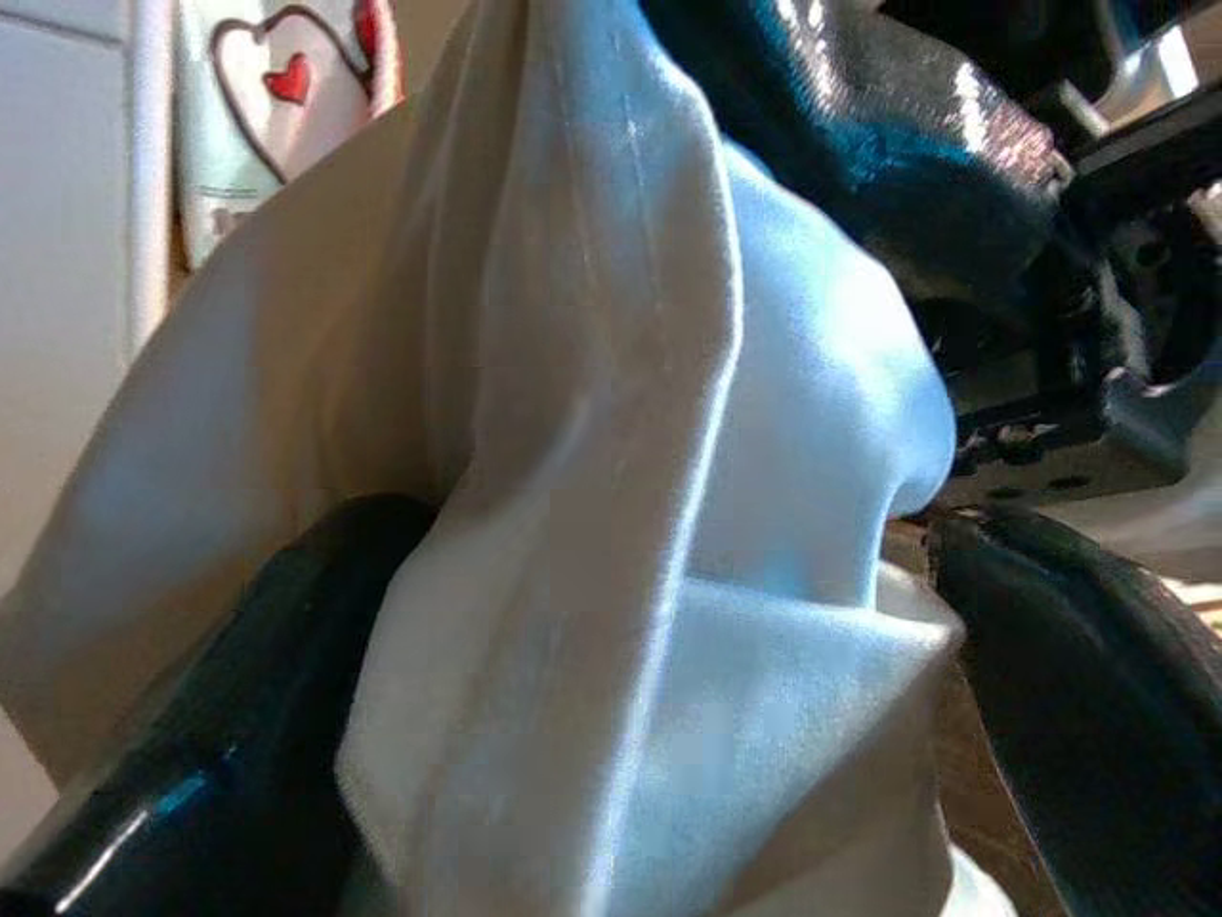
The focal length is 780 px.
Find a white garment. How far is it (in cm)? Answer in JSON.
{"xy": [541, 314], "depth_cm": 6.8}
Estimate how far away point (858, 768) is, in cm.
7.3
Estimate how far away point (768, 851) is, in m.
0.07
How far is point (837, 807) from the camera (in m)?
0.07
